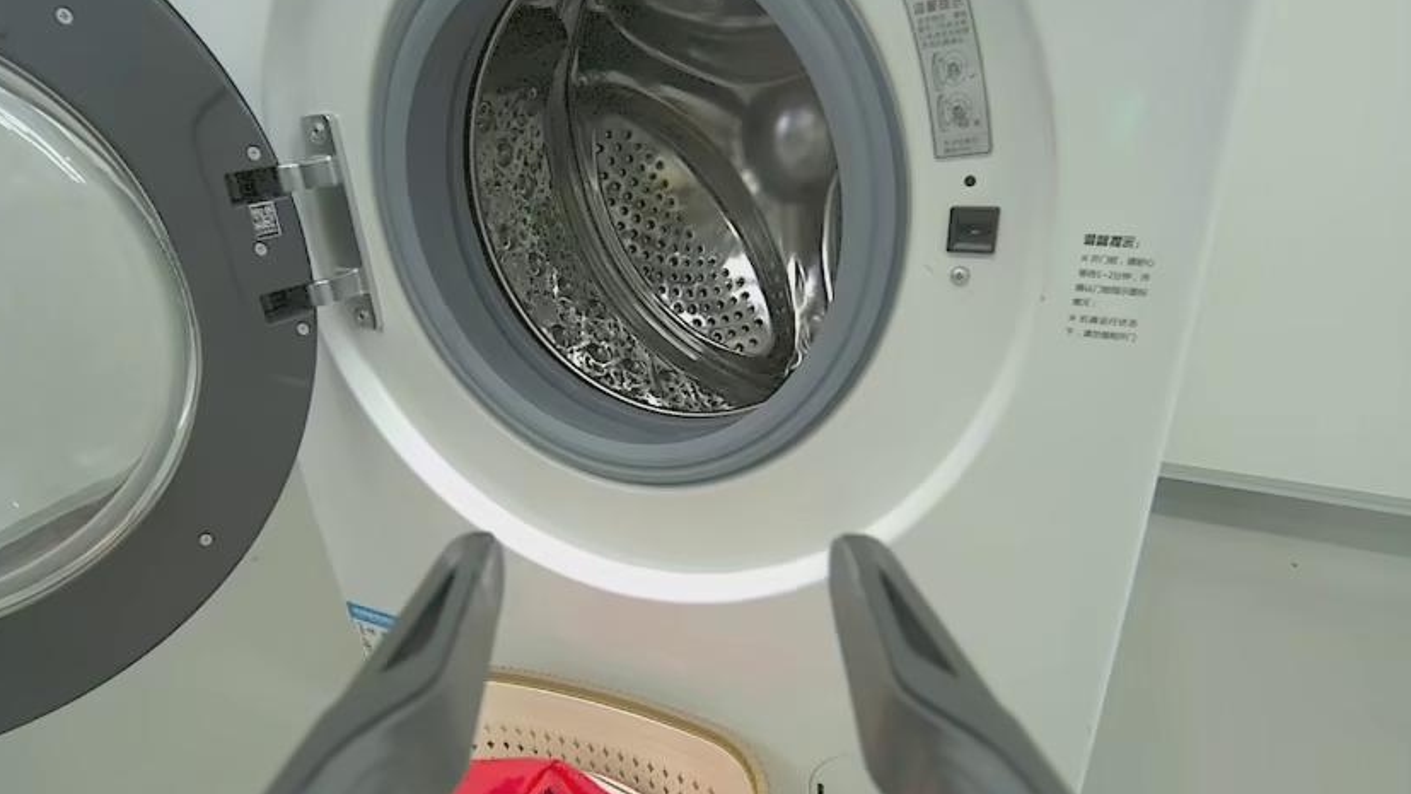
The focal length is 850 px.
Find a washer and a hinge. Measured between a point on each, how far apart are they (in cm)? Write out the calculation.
Washer: at (681, 246), depth ≈ 78.0 cm
Hinge: at (318, 173), depth ≈ 48.3 cm
Gap in the image plane ≈ 23.1 cm
Depth gap = 78.0 - 48.3 = 29.7 cm
Total distance = sqrt(gap in the image plane^2 + depth gap^2) = sqrt(23.1^2 + 29.7^2) = 37.6 cm
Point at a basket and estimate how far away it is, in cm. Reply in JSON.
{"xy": [628, 741], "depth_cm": 55.2}
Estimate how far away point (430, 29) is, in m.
0.42
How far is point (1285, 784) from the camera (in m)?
0.60
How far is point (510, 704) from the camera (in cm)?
58.1
